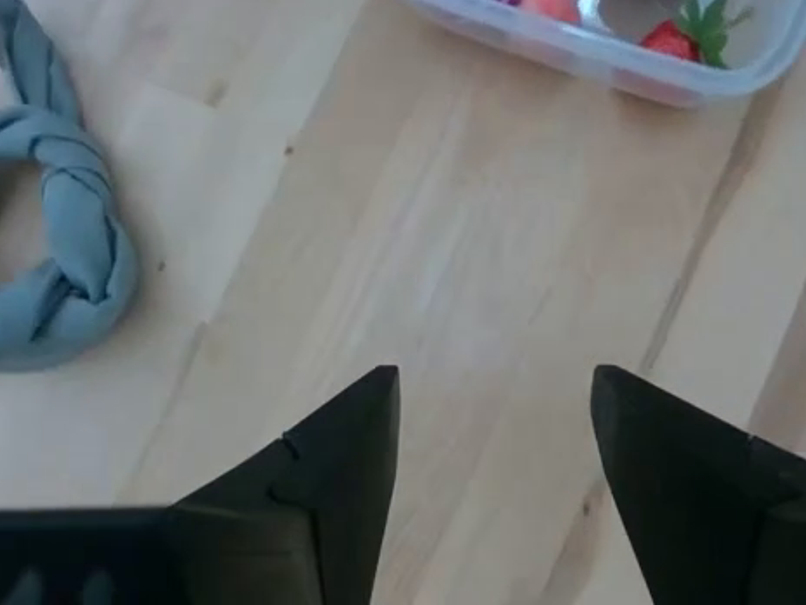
[request] The tupperware at (654, 58): nearer than 7.8 cm to the end effector's fingertips? Yes or no?
[reply] No
